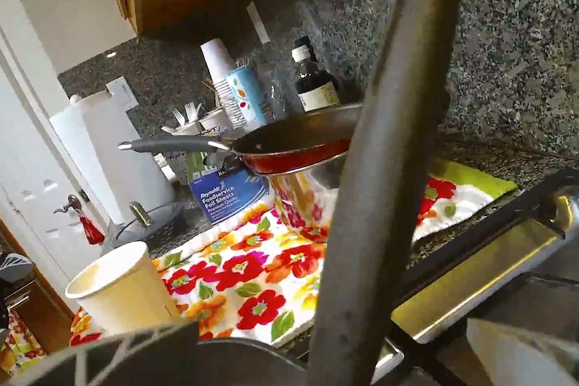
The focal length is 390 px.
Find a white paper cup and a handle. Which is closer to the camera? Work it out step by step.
White paper cup: pixel (121, 289), depth ≈ 33.3 cm
Handle: pixel (170, 143), depth ≈ 52.4 cm
Compare the depths: 33.3 < 52.4
Closer to the camera: white paper cup
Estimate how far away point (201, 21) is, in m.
1.37
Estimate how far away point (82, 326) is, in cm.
51.0
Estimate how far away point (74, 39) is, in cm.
123.3
